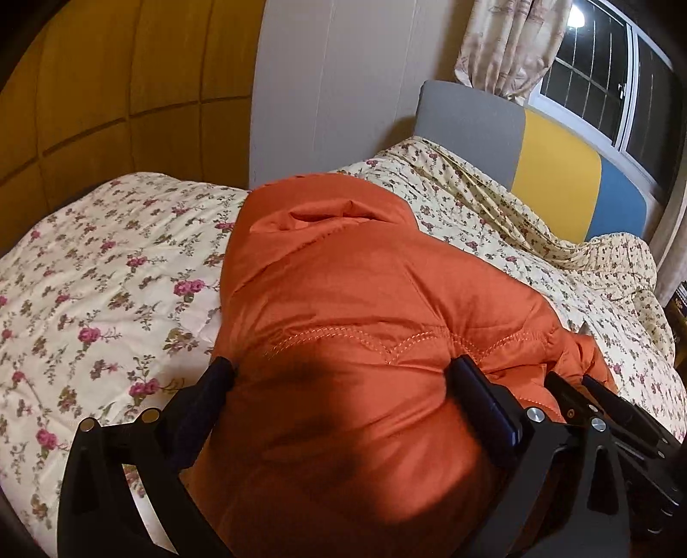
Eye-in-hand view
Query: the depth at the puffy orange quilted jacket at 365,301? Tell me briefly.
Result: Estimated at 0.102 metres.
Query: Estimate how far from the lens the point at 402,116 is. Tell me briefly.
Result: It's about 1.018 metres away.
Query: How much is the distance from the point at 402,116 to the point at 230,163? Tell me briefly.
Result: I get 0.965 metres.
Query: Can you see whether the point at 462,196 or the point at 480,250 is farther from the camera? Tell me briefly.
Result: The point at 462,196 is more distant.
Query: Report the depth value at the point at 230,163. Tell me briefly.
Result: Maybe 1.306 metres.
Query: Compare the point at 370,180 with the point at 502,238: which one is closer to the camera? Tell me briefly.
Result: Closer: the point at 370,180
